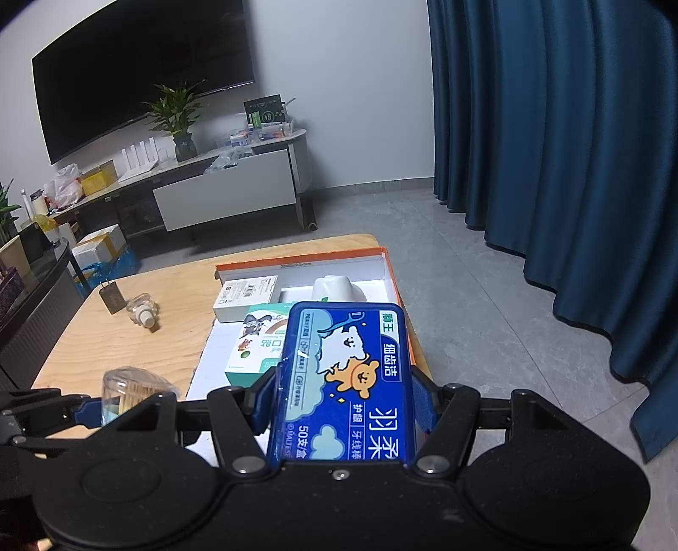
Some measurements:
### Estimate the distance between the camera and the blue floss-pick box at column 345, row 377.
11.9 centimetres.

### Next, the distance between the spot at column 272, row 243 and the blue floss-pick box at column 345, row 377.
Roughly 141.7 centimetres in a straight line.

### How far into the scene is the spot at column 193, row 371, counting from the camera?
Somewhere near 31.8 centimetres.

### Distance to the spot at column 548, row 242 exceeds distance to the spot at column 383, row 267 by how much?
The spot at column 548, row 242 is farther by 47.4 centimetres.

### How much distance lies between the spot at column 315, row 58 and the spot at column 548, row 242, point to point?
~140.1 centimetres

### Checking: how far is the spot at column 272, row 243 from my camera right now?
The depth is 146.3 centimetres.

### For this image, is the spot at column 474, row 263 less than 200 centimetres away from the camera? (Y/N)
Y.

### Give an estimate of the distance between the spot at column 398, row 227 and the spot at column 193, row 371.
Straight line: 127.7 centimetres.

